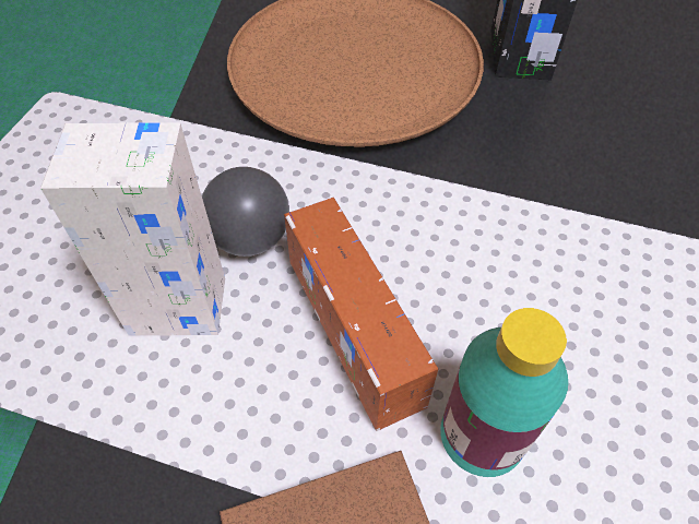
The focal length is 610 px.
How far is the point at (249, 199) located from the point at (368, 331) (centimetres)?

13.1 cm.

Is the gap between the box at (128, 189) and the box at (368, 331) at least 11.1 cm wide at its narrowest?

Nope.

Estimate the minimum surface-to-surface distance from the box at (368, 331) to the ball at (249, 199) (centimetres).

0.7 cm.

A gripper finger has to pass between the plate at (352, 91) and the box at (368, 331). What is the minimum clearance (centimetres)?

9.7 cm.

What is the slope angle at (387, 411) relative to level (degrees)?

90 deg.

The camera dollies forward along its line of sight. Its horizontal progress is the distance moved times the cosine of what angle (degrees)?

54 deg.

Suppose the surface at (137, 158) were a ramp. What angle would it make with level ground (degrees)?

0 deg.

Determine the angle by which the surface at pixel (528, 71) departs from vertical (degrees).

0 deg.

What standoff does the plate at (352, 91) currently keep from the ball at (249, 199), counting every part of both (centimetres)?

7.2 cm.

